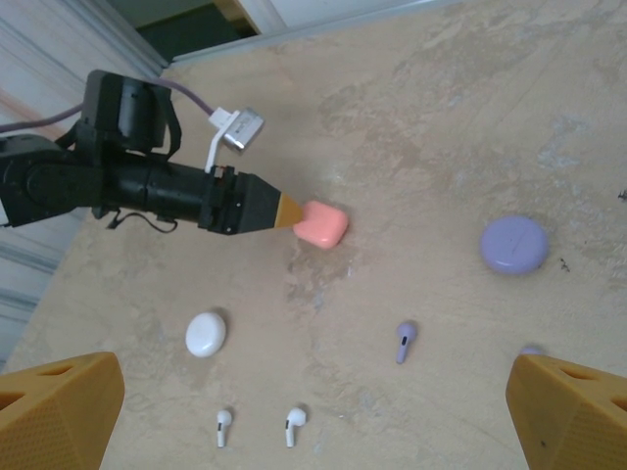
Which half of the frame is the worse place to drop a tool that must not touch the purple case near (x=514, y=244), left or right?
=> right
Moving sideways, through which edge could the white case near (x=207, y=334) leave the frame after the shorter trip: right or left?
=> left
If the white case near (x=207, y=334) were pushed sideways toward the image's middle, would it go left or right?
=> right
